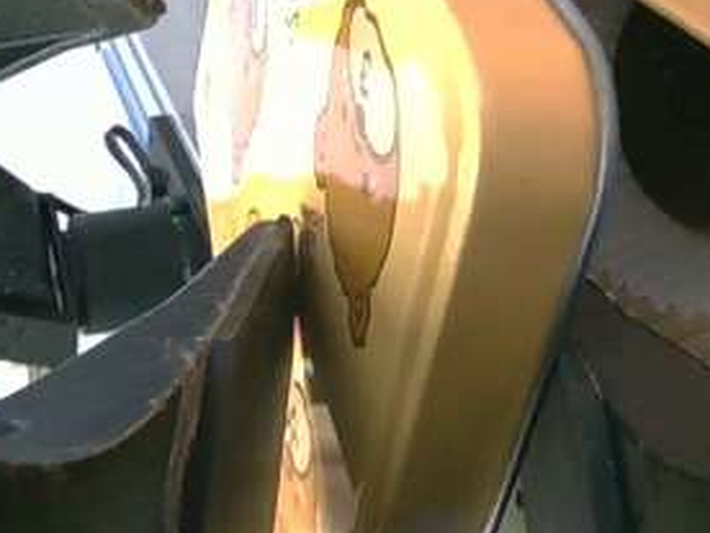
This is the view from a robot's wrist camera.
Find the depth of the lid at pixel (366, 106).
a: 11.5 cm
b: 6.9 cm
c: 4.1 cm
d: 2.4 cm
a

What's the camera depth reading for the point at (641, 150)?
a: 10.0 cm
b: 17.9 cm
b

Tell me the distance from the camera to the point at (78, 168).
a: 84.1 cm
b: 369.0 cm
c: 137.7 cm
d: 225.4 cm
a

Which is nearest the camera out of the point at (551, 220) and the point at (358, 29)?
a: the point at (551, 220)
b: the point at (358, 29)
a

